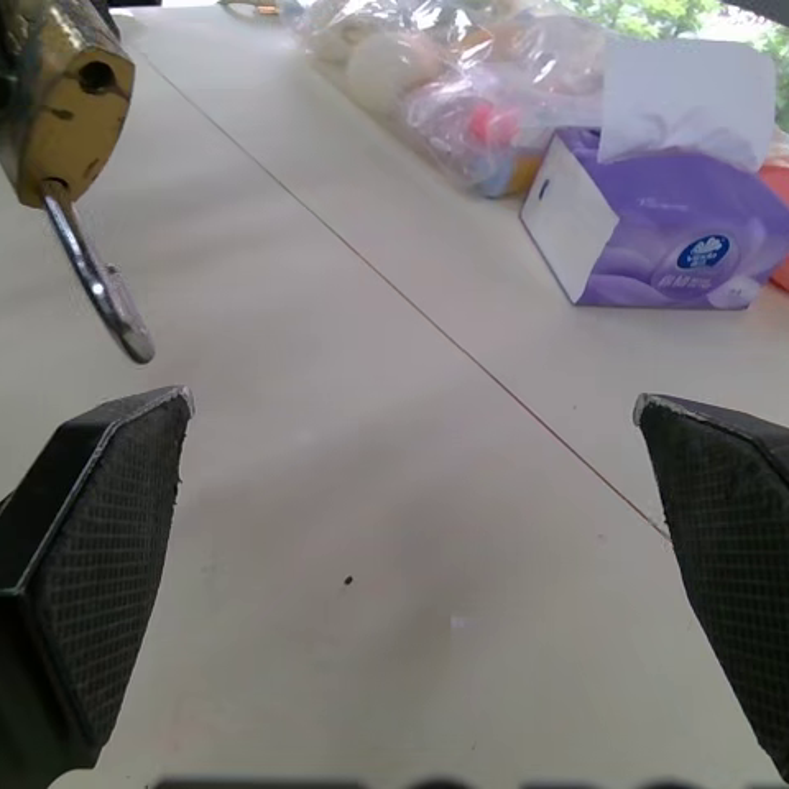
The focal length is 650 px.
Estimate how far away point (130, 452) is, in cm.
7.7
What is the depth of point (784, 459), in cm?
7.1
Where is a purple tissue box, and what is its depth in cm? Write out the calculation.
Location: (684, 230)
Endpoints: (525, 204), (783, 261)
Apparent size = √((783 − 525)² + (261 − 204)²) = 264 px
Actual size ≈ 15.3 cm
Depth = focal length × actual size / apparent size = 650 × 15.3 / 264 = 37.7 cm
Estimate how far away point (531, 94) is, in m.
0.43
